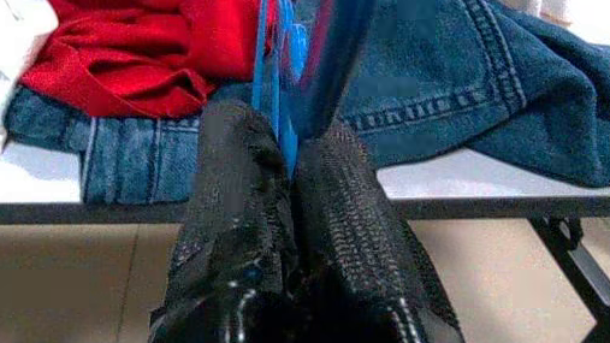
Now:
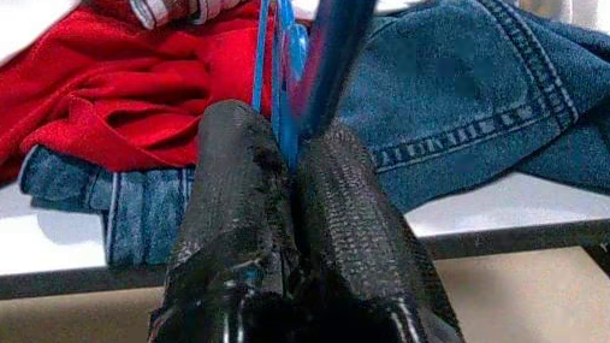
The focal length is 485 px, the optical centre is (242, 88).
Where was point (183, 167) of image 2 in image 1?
[158, 118]
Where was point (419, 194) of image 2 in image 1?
[373, 161]
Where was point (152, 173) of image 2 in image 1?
[128, 121]
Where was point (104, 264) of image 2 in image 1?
[78, 200]
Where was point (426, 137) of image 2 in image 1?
[386, 110]
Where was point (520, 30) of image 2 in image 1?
[485, 18]
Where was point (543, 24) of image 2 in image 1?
[507, 15]
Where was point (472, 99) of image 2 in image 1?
[433, 78]
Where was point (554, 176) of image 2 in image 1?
[497, 155]
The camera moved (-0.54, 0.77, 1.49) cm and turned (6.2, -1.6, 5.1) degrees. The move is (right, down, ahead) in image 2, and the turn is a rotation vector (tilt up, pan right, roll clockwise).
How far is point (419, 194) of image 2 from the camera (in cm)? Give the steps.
In image 1: (373, 161)
Lens distortion: small
Corrected for the turn = (373, 161) rotated by (-6.2, 1.6, -5.1) degrees = (399, 204)
Disparity in x = 399 - 419 = -20 px
Pixels from centre = 399 - 242 = 157 px
Depth = (focal length * move right - pixels from centre * move ahead) / disparity = (485 * (-0.54) - 157 * 1.49) / (-20) = (-261.9 - 233.93) / (-20) = -495.83 / (-20) = 24.8 cm
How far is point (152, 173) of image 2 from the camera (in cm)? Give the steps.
In image 1: (128, 121)
Lens distortion: small
Corrected for the turn = (128, 121) rotated by (-6.2, 1.6, -5.1) degrees = (146, 183)
Disparity in y = 183 - 173 = 10 px
Pixels from centre = 183 - 88 = 95 px
Depth = (focal length * move down - pixels from centre * move ahead) / disparity = (485 * 0.77 - 95 * 1.49) / 10 = (373.45 - 141.55) / 10 = 231.9 / 10 = 23.2 cm
